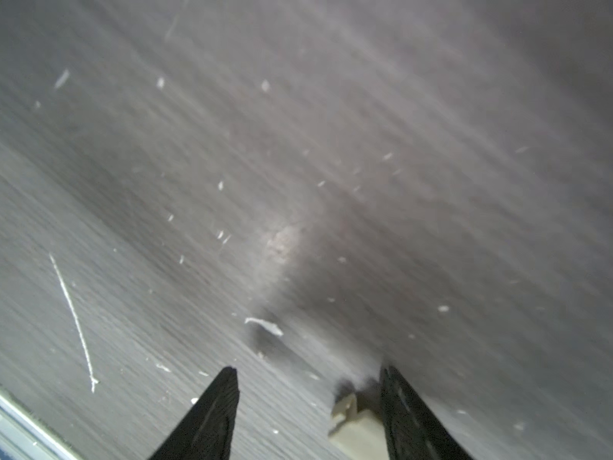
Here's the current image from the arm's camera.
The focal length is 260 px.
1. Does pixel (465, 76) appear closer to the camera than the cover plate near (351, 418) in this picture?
yep
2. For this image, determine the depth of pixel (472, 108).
6.7 centimeters
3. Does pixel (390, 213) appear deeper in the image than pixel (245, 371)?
nope
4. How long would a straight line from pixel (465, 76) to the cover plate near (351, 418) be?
11.4 centimeters
